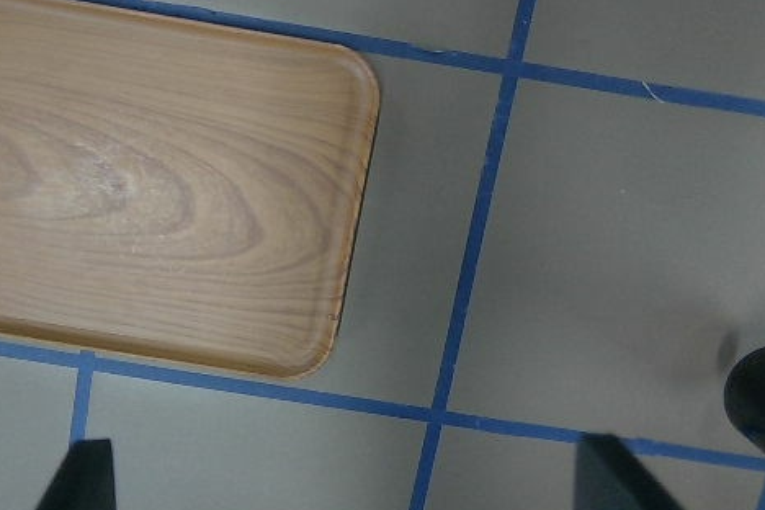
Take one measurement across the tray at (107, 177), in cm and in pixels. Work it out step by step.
Real span ≈ 22.3 cm
Edge pixels: (86, 345), (140, 14)
Span in pixels = √((140 - 86)² + (345 - 14)²) = 335 px
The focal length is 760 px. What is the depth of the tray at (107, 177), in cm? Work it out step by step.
Distance from the camera = focal length · real span / span in pixels = 760 · 22.3 / 335 = 50.6 cm
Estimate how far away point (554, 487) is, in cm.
53.0
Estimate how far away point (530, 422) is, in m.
0.522
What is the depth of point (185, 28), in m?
0.474
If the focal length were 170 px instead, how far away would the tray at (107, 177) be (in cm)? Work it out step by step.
Distance from the camera = focal length · real span / span in pixels = 170 · 22.3 / 335 = 11.3 cm
